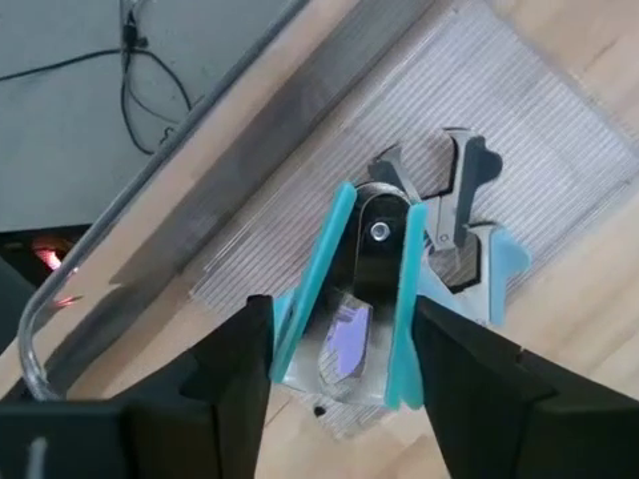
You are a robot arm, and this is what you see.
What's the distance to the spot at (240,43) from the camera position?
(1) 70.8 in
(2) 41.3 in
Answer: 2
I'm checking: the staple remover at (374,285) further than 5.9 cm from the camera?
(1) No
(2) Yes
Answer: 2
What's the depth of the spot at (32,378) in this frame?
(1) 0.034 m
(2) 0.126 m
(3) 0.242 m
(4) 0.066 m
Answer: 2
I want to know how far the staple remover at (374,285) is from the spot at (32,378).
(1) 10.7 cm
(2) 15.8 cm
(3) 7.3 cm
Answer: 1
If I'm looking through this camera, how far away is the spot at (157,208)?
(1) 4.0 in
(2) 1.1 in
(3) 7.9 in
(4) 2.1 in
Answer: 3
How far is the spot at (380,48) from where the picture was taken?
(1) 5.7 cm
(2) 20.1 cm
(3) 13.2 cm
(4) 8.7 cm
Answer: 2
